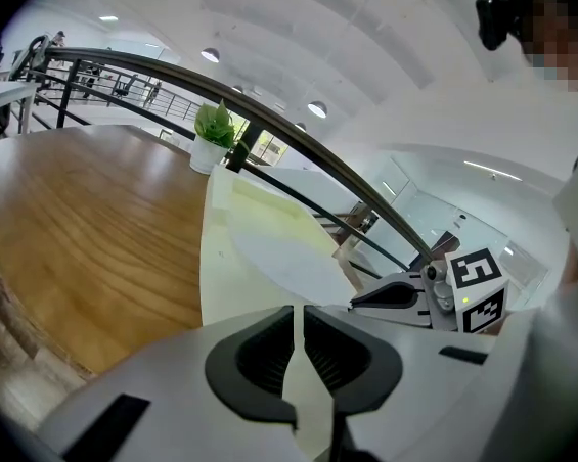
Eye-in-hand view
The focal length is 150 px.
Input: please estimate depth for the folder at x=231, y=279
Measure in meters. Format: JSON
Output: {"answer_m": 0.198}
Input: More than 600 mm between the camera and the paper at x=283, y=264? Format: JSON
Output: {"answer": false}
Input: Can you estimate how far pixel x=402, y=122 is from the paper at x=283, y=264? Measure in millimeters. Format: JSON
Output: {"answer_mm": 3330}
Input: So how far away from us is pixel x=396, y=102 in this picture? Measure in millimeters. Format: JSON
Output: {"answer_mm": 2178}
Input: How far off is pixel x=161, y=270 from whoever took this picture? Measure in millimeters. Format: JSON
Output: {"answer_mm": 147}
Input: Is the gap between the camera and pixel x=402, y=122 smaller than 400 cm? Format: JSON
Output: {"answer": true}
